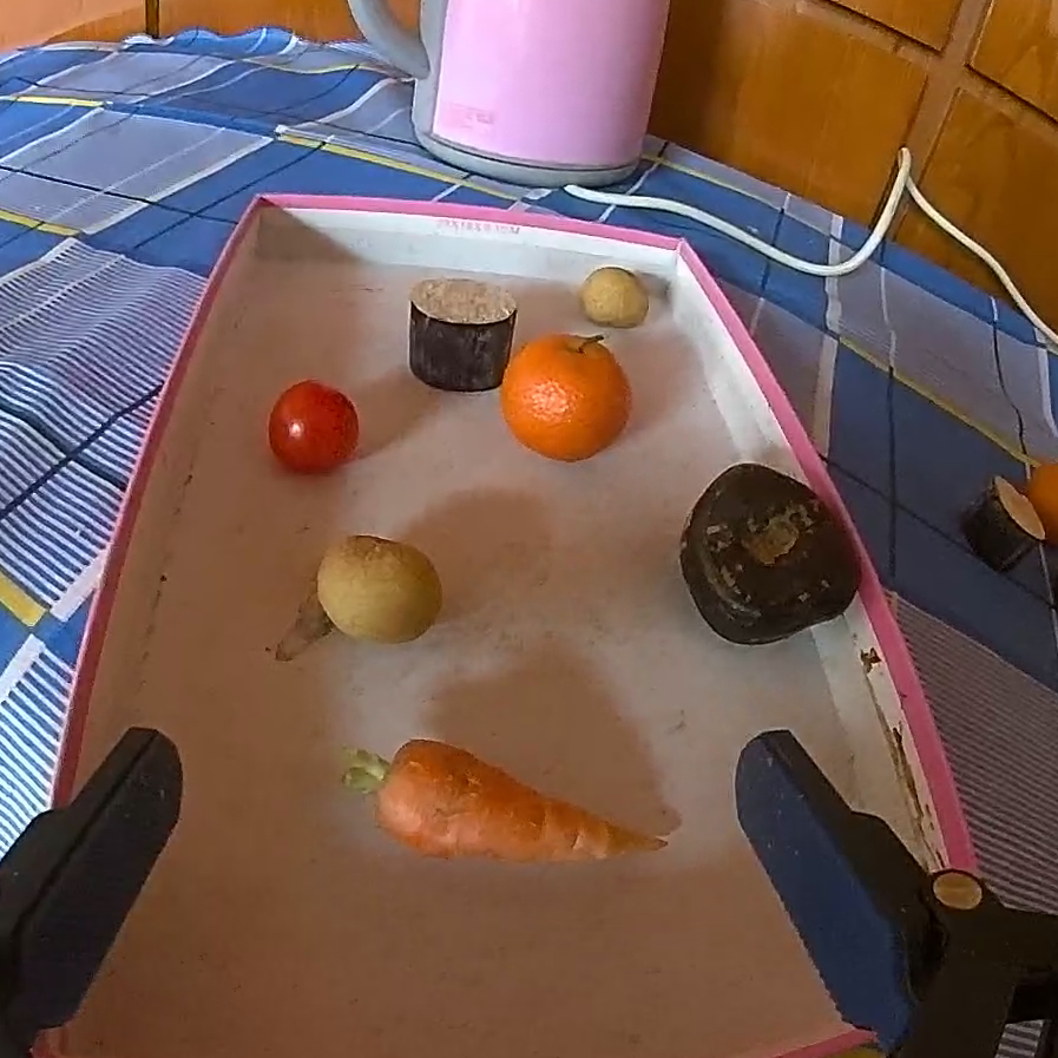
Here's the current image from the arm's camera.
Is it the carrot located at (446, 799) or the red tomato located at (315, 421) that's farther from the camera? The red tomato.
In this image, is the red tomato located at (315, 421) narrower than 1 centimetre? Write 1 for yes and 0 for no. 0
